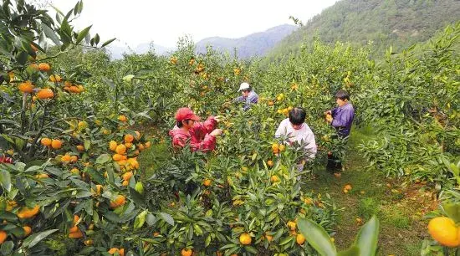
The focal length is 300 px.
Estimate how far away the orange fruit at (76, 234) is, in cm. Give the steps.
Edge pixels: (68, 237), (82, 233)
Physical span ≈ 7.7 cm
Span in pixels = √((82 − 68)² + (237 − 233)²) = 15 px
Distance = focal length × physical span / span in pixels = 300 × 7.7 / 15 = 154.0 cm
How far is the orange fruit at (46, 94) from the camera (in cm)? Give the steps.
Edge pixels: (36, 94), (54, 93)
Physical span ≈ 10.7 cm
Span in pixels = √((54 − 36)² + (94 − 93)²) = 18 px
Distance = focal length × physical span / span in pixels = 300 × 10.7 / 18 = 178.3 cm
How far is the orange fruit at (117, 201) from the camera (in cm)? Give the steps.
Edge pixels: (109, 204), (125, 197)
Physical span ≈ 8.1 cm
Span in pixels = √((125 − 109)² + (204 − 197)²) = 17 px
Distance = focal length × physical span / span in pixels = 300 × 8.1 / 17 = 142.9 cm
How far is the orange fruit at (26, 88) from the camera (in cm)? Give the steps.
Edge pixels: (18, 87), (34, 87)
Physical span ≈ 9.3 cm
Span in pixels = 34 − 18 = 16 px
Distance = focal length × physical span / span in pixels = 300 × 9.3 / 16 = 174.4 cm
